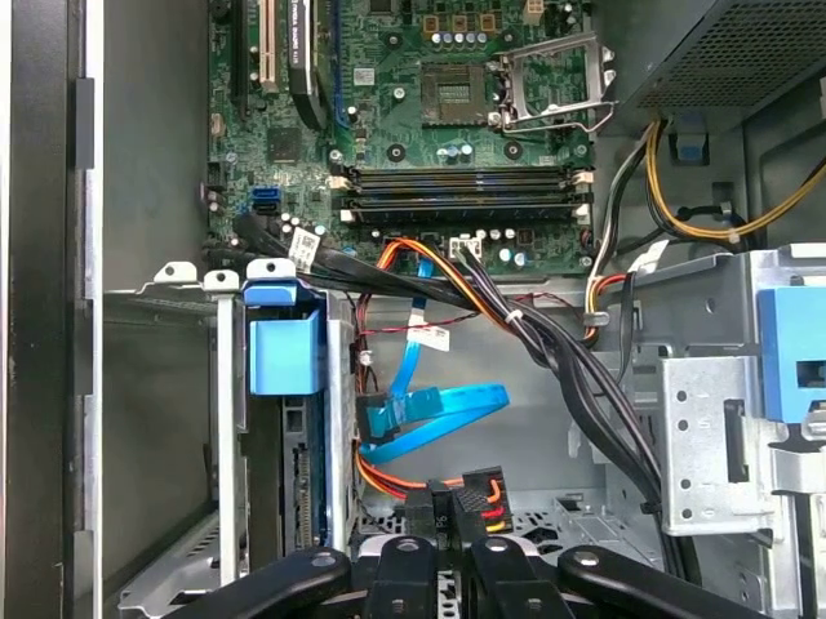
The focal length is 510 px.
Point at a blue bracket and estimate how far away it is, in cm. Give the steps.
Location: (793, 310)
Opposite edges: (791, 286), (791, 422)
Span in the image = 422 − 286 = 136 px
True span ≈ 4.5 cm
Distance from the camera = focal length × true span / span in the image = 510 × 4.5 / 136 = 16.9 cm
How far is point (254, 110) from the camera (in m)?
0.326
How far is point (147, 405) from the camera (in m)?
0.247
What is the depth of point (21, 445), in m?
0.161
